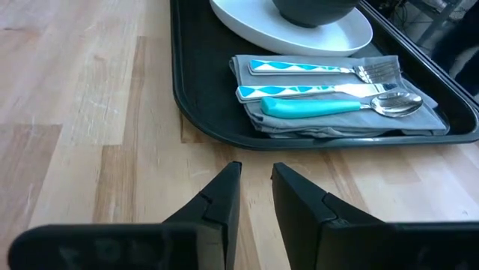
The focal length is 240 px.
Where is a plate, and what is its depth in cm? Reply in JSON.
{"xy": [251, 17], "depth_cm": 35.3}
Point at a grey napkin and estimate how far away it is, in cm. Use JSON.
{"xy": [356, 124], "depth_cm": 22.4}
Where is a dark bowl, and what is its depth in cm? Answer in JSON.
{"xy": [310, 13], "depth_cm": 33.3}
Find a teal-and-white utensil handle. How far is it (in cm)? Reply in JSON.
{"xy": [262, 67], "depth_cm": 24.5}
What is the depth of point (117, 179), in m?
0.165
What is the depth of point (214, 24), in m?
0.326
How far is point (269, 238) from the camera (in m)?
0.161
